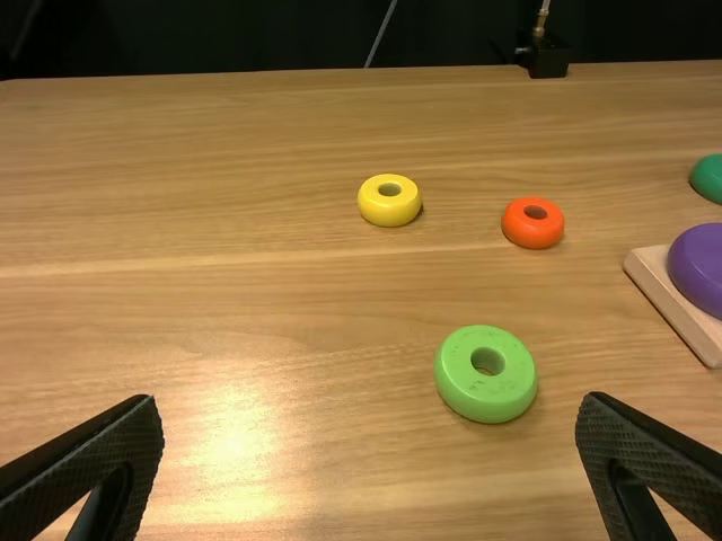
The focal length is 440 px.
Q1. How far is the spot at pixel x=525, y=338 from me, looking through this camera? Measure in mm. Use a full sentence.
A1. The camera sees the spot at pixel x=525, y=338 at a depth of 259 mm.

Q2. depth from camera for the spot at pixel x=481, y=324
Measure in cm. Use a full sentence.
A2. The spot at pixel x=481, y=324 has a depth from the camera of 26.7 cm.

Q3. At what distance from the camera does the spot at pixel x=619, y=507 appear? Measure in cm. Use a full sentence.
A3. From the viewpoint of this photo, the spot at pixel x=619, y=507 is 6.9 cm away.

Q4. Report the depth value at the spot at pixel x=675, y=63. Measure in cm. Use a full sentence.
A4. Relative to the camera, the spot at pixel x=675, y=63 sits at a depth of 58.2 cm.

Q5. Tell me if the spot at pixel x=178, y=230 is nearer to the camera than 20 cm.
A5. No.

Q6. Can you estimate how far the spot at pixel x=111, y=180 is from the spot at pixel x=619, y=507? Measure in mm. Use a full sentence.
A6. The vector from the spot at pixel x=619, y=507 to the spot at pixel x=111, y=180 has a length of 421 mm.

